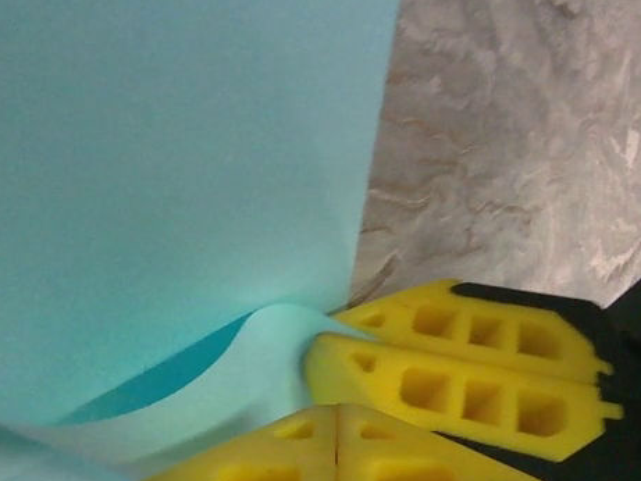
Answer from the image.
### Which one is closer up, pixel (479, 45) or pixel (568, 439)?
Pixel (568, 439).

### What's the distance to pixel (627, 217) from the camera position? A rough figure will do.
Around 36 cm.

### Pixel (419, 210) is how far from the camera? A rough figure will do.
Around 16 cm.

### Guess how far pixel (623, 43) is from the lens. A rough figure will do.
Around 25 cm.

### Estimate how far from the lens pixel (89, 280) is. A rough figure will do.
Around 9 cm.

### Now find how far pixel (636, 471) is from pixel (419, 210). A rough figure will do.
Around 8 cm.

